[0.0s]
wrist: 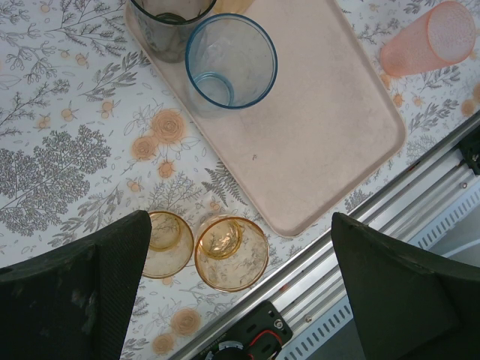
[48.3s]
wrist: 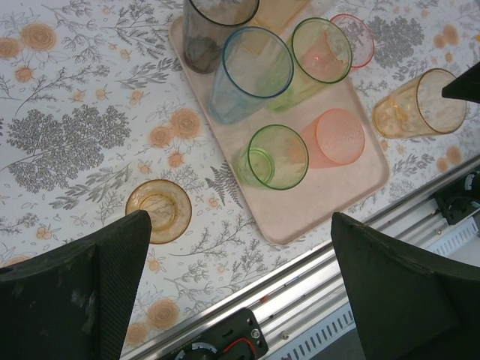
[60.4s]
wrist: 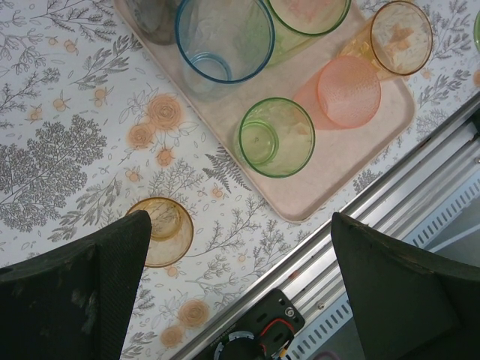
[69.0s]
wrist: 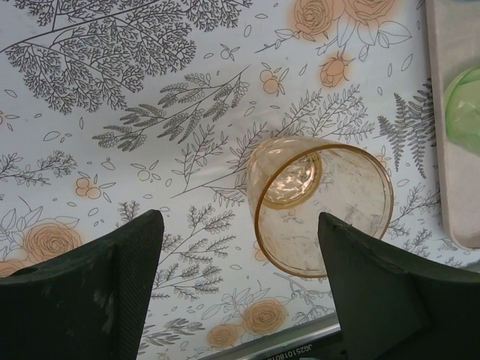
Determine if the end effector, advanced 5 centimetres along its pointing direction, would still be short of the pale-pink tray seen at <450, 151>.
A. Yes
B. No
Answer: A
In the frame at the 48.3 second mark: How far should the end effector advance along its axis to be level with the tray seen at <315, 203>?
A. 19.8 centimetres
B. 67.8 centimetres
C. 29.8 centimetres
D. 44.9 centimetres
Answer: A
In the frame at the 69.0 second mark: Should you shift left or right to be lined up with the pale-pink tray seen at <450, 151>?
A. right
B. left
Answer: A
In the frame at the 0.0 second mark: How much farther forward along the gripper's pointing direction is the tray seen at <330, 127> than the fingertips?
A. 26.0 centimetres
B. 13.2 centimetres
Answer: A
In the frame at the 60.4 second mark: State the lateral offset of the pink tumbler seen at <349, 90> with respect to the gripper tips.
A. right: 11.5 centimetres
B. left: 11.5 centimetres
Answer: A
